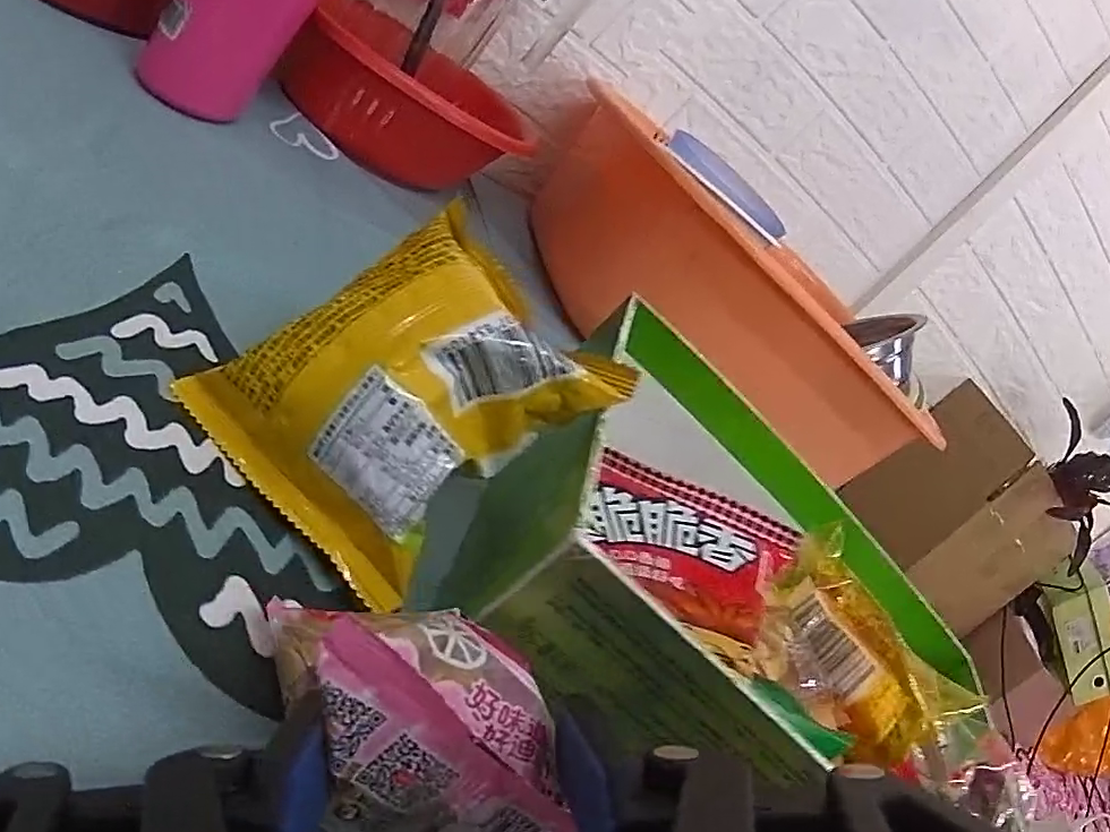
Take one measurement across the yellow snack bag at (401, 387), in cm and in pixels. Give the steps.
Physical size ≈ 9.1 cm
Edge pixels: (275, 504), (513, 285)
Size in pixels = sqrt((513 - 275)^2 + (504 - 285)^2) = 323 px
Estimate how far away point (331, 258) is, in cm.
35.1
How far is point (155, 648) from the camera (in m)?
0.180
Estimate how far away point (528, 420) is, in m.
0.236
